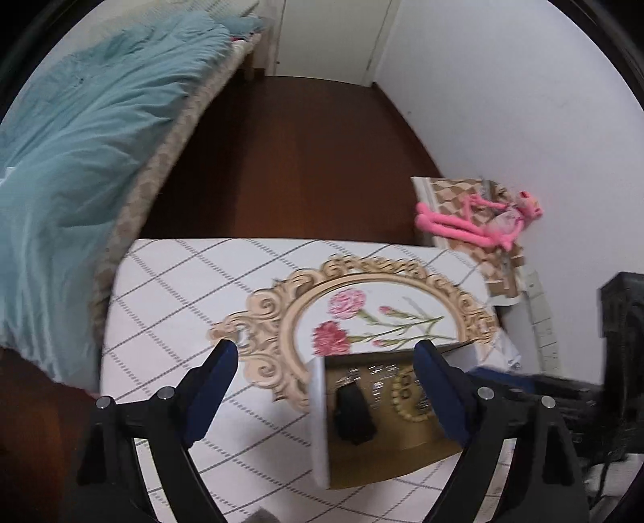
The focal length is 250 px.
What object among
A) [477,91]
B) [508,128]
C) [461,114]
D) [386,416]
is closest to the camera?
[386,416]

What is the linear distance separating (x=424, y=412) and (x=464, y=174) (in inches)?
43.08

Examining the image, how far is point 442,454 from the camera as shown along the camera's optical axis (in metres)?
0.17

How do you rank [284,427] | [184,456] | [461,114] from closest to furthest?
[184,456], [284,427], [461,114]

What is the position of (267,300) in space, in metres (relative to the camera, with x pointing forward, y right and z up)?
(0.279, -0.065, -0.031)

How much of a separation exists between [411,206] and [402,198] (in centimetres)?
6.1

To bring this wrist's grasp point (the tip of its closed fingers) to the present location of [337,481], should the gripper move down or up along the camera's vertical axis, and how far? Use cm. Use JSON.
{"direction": "down", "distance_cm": 14.4}

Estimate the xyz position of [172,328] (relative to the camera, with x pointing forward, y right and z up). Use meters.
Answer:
(0.239, -0.171, -0.062)

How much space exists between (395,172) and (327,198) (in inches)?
18.05

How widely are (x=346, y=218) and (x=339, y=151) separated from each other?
1.486ft

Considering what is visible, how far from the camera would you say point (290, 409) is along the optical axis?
0.750ft

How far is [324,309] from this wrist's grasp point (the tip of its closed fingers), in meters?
0.16

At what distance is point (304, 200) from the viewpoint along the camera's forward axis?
948mm

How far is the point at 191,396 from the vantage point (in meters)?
0.07

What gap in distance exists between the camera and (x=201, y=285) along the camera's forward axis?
0.27 m

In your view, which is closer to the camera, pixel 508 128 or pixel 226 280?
pixel 226 280

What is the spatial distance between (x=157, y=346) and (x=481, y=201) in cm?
98.4

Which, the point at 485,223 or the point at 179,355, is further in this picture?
the point at 485,223

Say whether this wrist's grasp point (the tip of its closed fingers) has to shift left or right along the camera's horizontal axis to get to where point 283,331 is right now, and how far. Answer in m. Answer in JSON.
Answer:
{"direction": "left", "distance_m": 0.044}

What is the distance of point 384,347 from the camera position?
279 mm

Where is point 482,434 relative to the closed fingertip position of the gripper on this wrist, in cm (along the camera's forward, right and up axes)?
(-7.9, 4.9, -1.5)

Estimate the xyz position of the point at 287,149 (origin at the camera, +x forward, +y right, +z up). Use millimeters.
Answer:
(1082, -176, 602)

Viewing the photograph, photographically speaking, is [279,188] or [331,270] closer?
[331,270]

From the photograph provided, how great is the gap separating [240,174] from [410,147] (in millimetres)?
1047

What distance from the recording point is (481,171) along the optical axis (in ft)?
2.76

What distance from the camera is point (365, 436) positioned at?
189 mm

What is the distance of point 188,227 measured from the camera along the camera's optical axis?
31.17 inches
